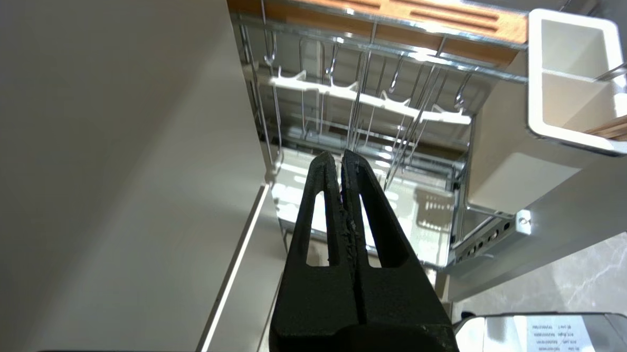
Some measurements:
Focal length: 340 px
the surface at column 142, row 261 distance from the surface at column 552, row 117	39.6 centimeters
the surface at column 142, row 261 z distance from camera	20.5 centimeters
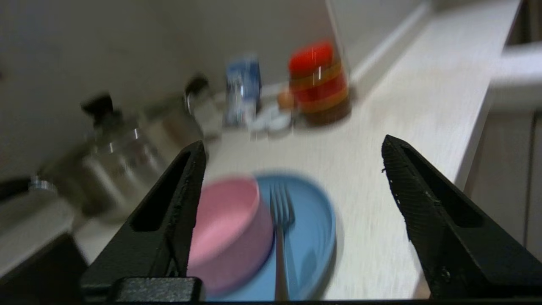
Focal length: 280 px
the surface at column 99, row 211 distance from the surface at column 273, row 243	30.8 centimeters
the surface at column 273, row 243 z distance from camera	26.5 centimeters
